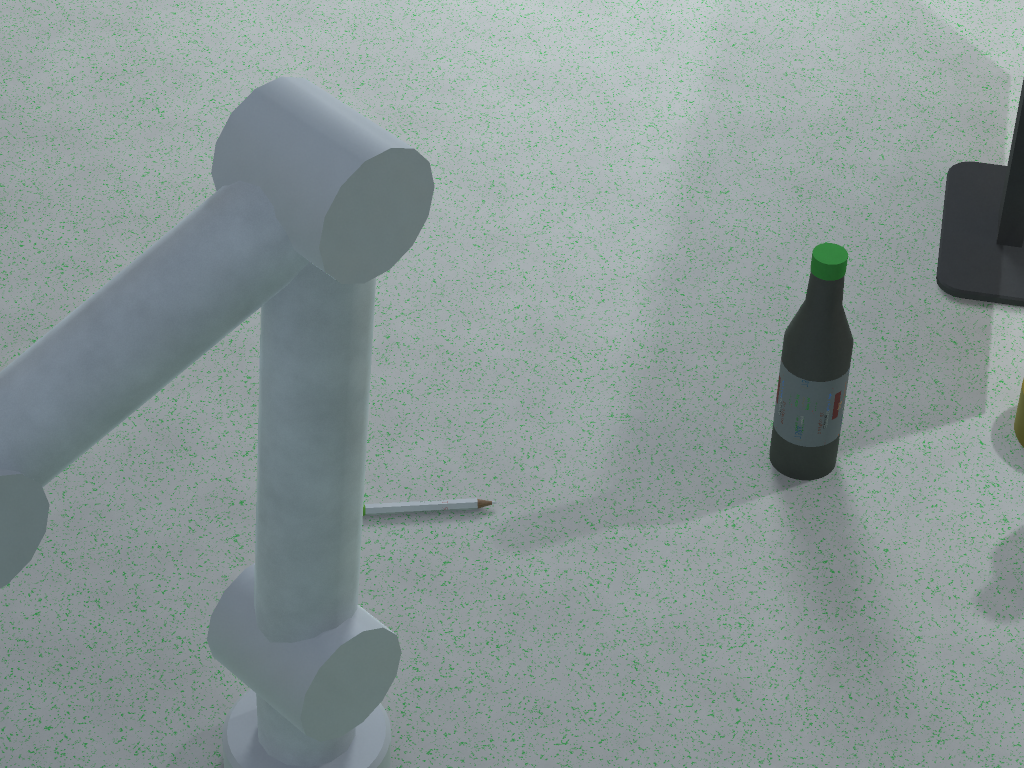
[INFO] depth of the bottle at (814, 373): 7.5 ft
[INFO] camera-to-pencil at (425, 506) distance: 7.6 ft
[INFO] the point at (348, 457) camera range: 6.1 ft
[INFO] the point at (173, 92) range from camera: 9.2 ft
[INFO] closest to lens, the point at (58, 392) or the point at (694, 314): The point at (58, 392)
[INFO] the bottle at (814, 373) distance from the pencil at (425, 506): 1.2 ft
